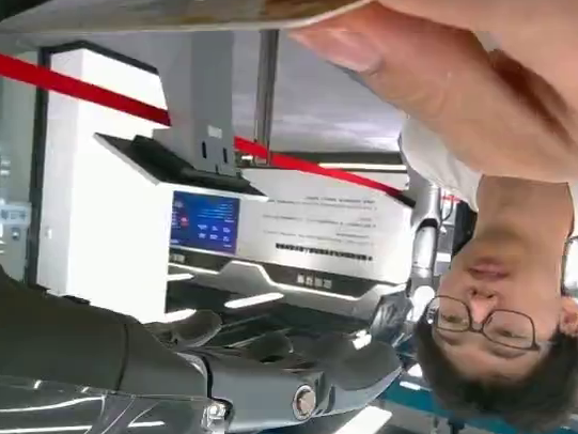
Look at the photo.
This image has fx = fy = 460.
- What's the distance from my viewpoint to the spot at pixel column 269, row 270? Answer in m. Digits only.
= 7.90
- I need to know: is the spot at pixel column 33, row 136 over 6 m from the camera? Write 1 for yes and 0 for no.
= 0
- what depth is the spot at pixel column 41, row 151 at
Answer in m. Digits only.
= 3.35
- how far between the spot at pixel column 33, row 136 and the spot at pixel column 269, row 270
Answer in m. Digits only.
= 5.07
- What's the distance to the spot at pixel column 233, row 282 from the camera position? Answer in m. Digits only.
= 7.91
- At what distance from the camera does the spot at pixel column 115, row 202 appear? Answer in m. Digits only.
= 3.47
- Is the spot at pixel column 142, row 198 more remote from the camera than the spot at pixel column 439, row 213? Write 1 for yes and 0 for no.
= 1
